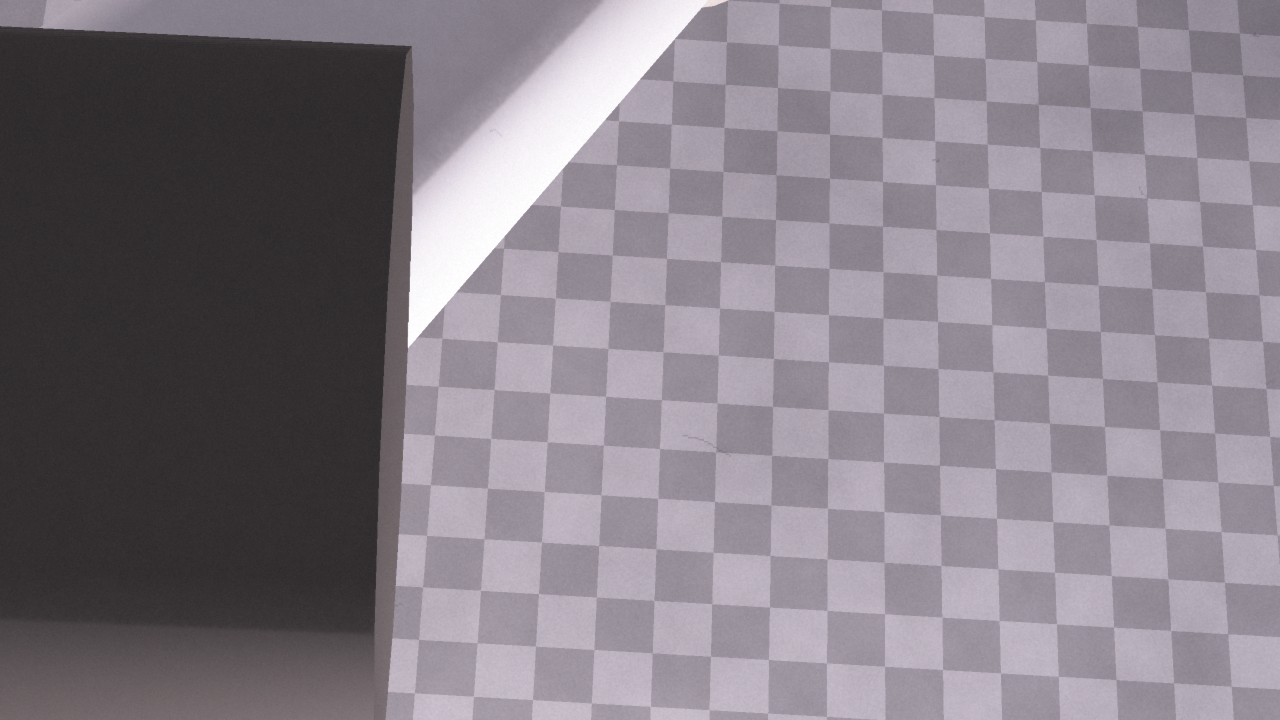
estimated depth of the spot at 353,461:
23.5 cm
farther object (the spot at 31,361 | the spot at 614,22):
the spot at 614,22
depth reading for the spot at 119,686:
24.5 cm
